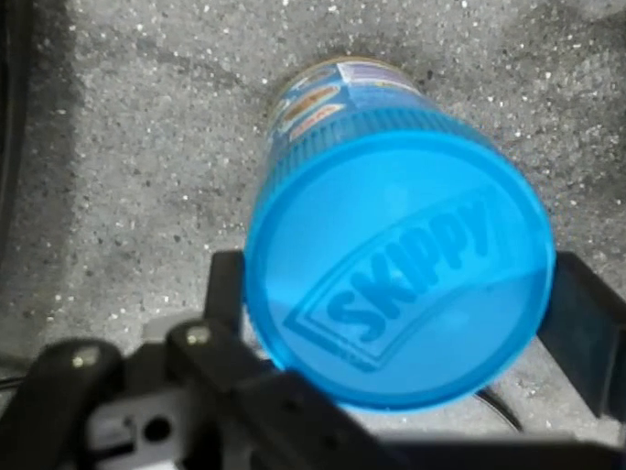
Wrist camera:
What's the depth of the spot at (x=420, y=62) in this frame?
Roughly 278 mm
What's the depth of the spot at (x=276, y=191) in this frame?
Roughly 156 mm
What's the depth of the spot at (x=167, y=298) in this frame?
Roughly 316 mm
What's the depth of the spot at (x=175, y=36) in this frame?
Roughly 266 mm
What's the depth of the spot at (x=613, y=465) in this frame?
Roughly 94 mm
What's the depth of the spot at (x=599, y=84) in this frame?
Roughly 287 mm
